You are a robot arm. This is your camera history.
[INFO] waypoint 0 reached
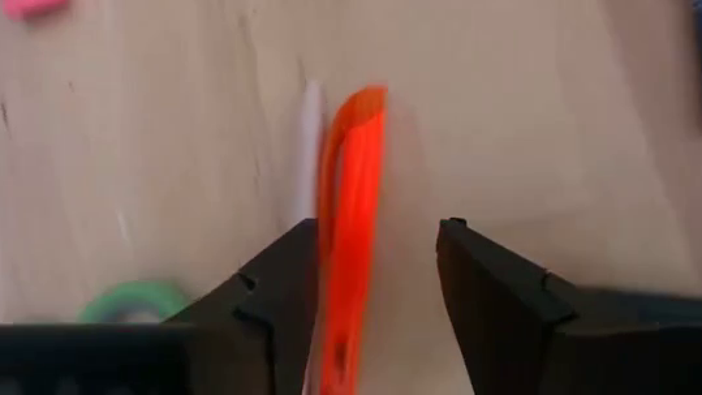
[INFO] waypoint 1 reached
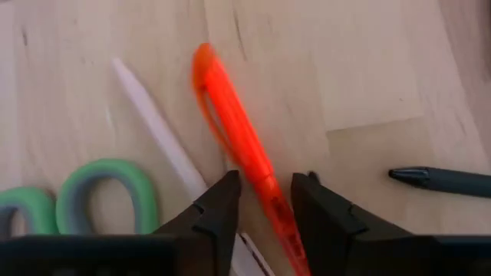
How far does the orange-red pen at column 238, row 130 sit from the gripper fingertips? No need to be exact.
roughly 1in
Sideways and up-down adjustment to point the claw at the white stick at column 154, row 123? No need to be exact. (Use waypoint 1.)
left by 2in, up by 1in
